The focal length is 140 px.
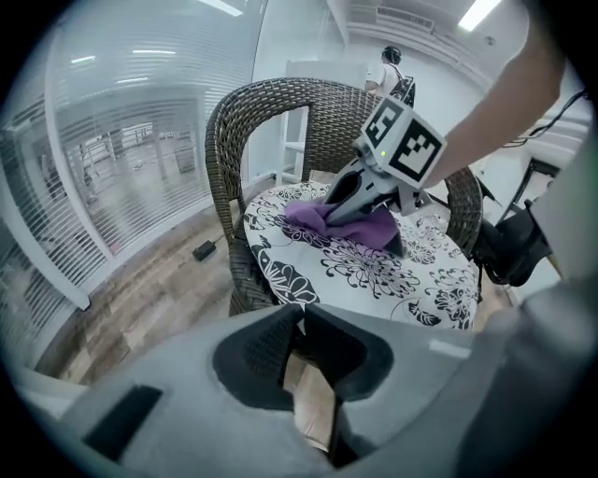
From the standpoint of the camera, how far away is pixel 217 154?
0.148 meters

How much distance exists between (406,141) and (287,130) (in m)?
0.733

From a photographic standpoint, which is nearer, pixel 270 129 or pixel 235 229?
pixel 235 229

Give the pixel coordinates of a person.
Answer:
[388,71]

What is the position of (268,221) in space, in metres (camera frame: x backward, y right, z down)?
(-0.182, -0.039, -0.020)

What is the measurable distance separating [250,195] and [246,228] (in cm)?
98.9

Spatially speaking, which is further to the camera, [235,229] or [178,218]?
[178,218]

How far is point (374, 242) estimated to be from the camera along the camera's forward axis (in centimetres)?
19.5

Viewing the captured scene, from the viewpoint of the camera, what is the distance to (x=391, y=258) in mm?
187

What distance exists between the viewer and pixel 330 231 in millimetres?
209

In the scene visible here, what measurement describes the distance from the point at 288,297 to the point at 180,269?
0.635m

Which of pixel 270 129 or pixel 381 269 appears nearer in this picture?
pixel 381 269

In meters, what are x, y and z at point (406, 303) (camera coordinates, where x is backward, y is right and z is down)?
(-0.121, 0.116, 0.072)

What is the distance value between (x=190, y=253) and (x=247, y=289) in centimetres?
63.8

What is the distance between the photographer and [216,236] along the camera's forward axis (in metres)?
0.673

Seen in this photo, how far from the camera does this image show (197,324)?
36.5cm

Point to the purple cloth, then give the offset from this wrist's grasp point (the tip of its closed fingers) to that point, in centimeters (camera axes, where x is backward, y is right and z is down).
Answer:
[367,231], offset (-8.7, 9.4, -6.0)

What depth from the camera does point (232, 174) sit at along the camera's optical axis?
0.606 ft

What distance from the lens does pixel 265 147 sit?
1145mm
